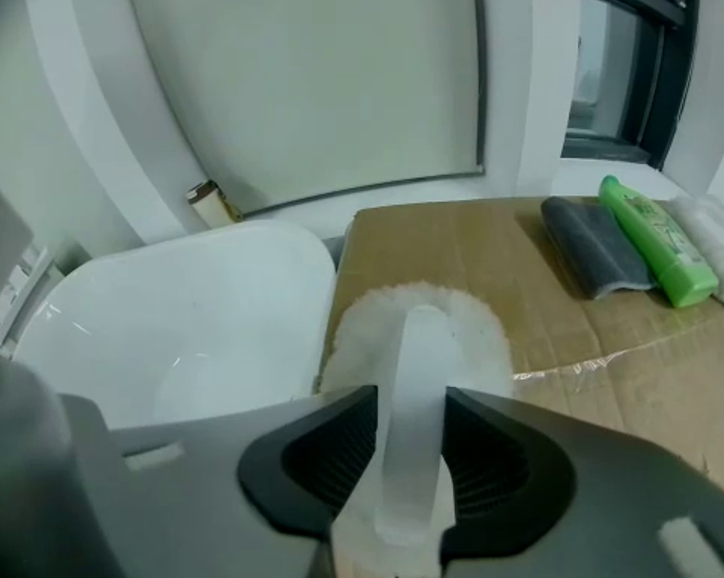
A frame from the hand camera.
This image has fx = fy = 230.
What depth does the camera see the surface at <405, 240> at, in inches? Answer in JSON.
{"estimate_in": 10.6}
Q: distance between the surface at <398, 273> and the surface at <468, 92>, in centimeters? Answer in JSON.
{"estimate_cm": 48.4}
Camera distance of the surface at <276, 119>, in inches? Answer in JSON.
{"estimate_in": 19.0}
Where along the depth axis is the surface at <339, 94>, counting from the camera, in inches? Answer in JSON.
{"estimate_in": 16.8}
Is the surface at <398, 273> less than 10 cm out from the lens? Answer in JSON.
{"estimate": false}
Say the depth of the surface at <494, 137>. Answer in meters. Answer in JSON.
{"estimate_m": 0.400}
